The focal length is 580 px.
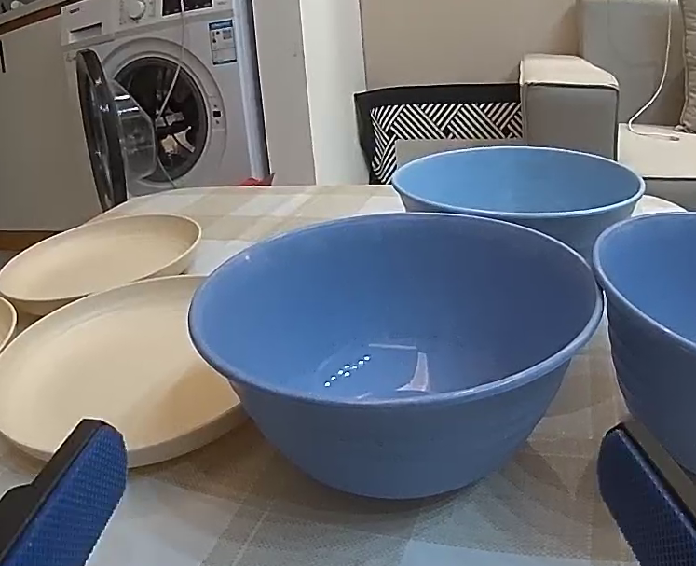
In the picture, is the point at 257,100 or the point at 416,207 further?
the point at 257,100

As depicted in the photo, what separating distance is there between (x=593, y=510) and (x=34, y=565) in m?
0.212

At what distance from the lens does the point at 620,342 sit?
20.0 cm

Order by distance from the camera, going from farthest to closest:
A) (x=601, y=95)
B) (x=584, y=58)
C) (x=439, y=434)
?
(x=584, y=58)
(x=601, y=95)
(x=439, y=434)

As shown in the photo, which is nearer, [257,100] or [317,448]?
[317,448]

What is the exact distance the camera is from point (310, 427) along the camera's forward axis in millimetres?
177

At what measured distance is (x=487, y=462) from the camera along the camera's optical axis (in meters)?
0.199

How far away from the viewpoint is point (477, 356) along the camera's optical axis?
0.924 feet

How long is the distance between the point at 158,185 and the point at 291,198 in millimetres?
1017

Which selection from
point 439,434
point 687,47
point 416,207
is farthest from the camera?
point 687,47

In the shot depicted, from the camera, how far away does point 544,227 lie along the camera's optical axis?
287 millimetres

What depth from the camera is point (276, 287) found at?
283 millimetres

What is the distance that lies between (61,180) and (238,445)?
1828 mm

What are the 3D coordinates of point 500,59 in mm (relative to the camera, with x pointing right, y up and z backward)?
(478, 700, -1652)

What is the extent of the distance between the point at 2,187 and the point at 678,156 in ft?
7.279

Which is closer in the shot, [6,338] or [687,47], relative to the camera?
[6,338]

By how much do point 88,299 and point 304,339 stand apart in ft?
0.643

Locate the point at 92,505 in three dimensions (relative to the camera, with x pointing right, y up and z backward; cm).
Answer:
(-4.7, -4.1, -9.2)

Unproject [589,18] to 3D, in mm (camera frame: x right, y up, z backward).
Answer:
(694, 761, -1417)

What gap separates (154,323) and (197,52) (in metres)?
1.153

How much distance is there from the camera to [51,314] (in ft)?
1.195

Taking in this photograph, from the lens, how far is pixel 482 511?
0.725 feet

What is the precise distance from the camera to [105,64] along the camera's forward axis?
1.413 meters
